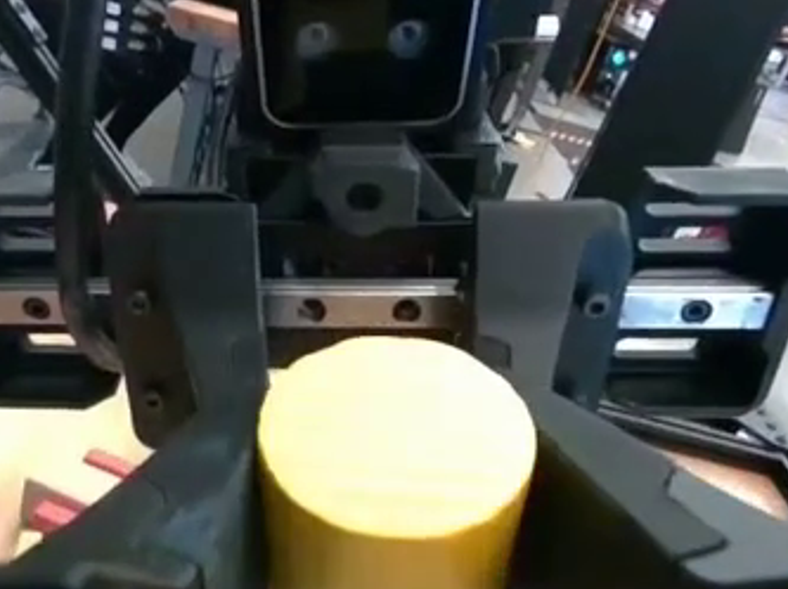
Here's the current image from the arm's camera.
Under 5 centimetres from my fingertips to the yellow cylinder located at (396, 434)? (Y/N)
Y
